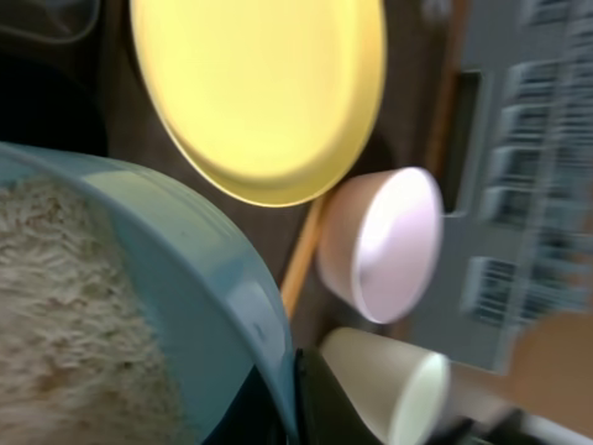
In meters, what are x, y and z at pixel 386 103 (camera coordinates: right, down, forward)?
(0.075, -0.100, 0.338)

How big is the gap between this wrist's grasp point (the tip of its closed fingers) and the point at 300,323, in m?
0.220

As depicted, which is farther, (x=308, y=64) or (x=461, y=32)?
(x=461, y=32)

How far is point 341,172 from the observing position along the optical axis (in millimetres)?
277

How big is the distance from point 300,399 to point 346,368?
25.8 centimetres

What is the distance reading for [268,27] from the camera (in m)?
0.232

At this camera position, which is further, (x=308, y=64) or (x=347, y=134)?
(x=347, y=134)

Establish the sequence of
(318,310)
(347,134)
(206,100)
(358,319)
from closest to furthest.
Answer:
(206,100) < (347,134) < (318,310) < (358,319)

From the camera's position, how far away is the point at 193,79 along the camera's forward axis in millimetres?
205

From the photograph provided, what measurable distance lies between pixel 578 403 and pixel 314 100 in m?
0.982

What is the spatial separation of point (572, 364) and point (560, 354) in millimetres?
28

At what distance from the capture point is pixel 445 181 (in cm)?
43.0

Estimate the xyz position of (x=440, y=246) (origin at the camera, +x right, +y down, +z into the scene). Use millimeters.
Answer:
(151, 25, 426)

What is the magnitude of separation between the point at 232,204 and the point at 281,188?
34 millimetres

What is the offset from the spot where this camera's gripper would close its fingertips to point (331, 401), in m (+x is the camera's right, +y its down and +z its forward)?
(0.009, -0.004, -0.028)

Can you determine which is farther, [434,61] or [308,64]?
[434,61]

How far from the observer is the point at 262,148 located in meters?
0.248

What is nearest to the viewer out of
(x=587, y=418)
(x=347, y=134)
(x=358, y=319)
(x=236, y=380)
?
(x=236, y=380)

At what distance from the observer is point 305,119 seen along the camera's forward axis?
269 mm

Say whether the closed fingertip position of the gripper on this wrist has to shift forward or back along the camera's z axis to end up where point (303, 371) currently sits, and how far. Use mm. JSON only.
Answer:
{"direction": "back", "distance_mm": 19}

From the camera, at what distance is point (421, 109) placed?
38.2 cm

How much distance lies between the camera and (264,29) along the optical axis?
23.1 cm

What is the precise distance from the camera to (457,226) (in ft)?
1.359

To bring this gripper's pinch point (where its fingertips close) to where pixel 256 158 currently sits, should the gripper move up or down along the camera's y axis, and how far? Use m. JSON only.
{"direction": "up", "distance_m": 0.073}

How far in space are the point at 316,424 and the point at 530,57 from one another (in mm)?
425

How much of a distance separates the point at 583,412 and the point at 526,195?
776 mm

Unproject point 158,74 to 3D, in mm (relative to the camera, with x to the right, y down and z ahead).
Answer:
(-66, -71, 190)
